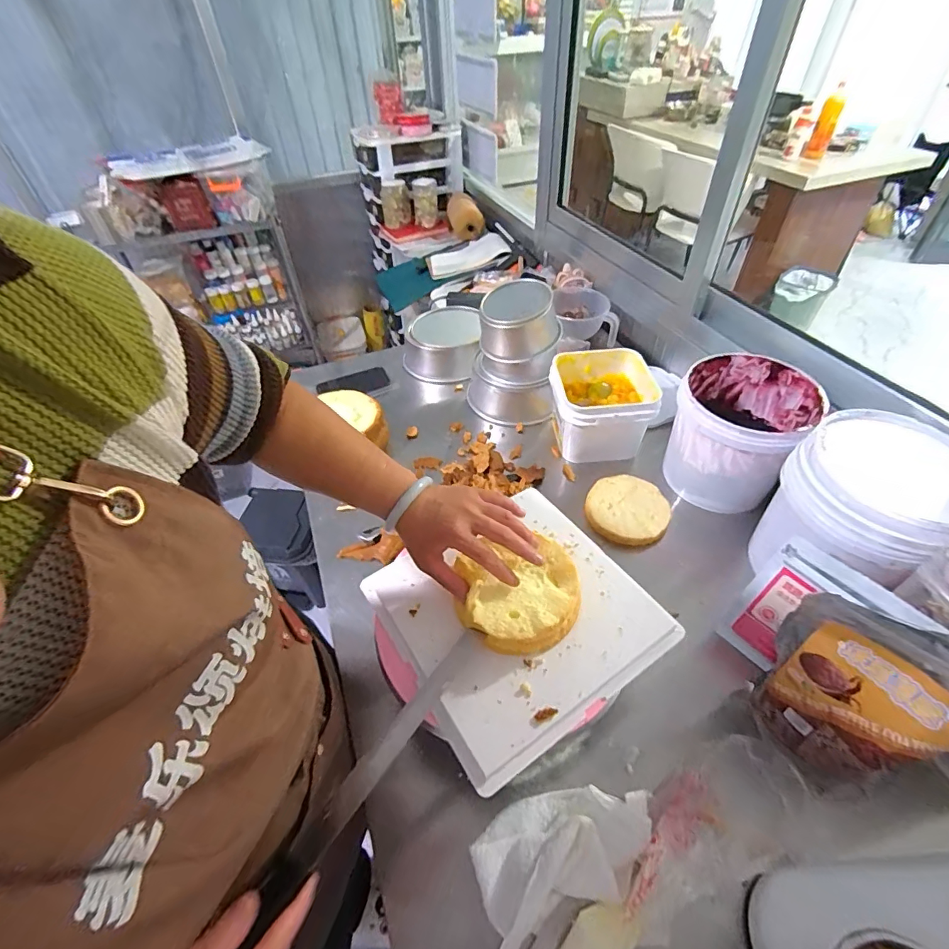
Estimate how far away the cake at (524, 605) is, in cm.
51.7
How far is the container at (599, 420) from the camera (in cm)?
87.7
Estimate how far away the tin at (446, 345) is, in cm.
110.0
